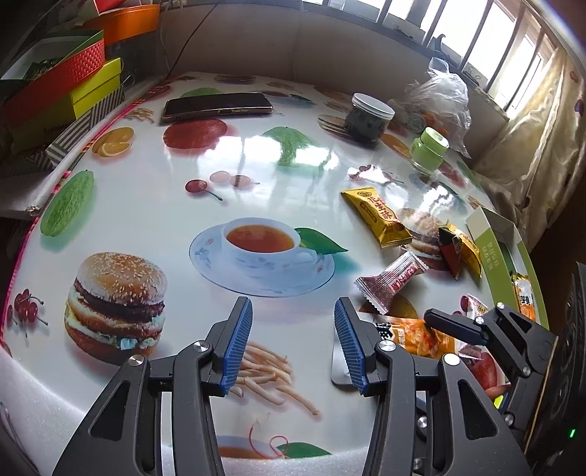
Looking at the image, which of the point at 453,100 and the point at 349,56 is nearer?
the point at 453,100

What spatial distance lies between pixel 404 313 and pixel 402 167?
228mm

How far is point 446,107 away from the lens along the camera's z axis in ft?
1.115

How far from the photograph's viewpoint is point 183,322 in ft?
0.419

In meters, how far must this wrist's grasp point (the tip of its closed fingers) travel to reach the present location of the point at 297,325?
0.023

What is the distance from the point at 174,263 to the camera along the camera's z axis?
0.147 meters

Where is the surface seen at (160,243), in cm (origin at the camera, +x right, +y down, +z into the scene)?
(-10.0, -0.2, 15.2)

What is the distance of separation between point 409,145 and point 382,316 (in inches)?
13.94

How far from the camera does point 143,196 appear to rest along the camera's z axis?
0.559 ft

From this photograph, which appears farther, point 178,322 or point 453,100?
point 453,100

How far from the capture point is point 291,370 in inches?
5.00

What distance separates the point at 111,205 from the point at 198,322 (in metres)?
0.140

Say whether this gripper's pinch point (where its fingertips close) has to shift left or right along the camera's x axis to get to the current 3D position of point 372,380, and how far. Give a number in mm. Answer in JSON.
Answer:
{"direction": "right", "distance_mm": 26}

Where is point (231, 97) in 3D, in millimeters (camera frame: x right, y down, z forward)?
(-93, -232, 287)

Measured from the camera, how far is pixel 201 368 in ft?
0.224

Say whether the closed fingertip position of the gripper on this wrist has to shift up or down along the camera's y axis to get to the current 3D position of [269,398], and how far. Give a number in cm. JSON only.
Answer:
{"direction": "down", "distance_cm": 5.8}

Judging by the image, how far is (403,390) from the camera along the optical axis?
0.170ft

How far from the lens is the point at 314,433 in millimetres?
105

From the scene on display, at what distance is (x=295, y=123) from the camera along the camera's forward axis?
29.0 cm

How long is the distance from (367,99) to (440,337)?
1.086ft

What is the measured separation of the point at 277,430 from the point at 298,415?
1.7 cm

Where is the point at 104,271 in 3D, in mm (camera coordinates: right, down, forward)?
(-143, 19, 127)

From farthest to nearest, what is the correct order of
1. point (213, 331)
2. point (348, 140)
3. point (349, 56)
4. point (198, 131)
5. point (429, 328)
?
point (349, 56) > point (348, 140) > point (198, 131) > point (429, 328) > point (213, 331)

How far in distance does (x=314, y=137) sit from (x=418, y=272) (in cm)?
21.4

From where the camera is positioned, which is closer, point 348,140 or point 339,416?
point 339,416

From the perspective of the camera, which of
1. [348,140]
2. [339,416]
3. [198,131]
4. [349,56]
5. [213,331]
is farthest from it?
[349,56]

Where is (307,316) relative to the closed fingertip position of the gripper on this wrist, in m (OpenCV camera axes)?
(0.011, 0.013, 0.018)
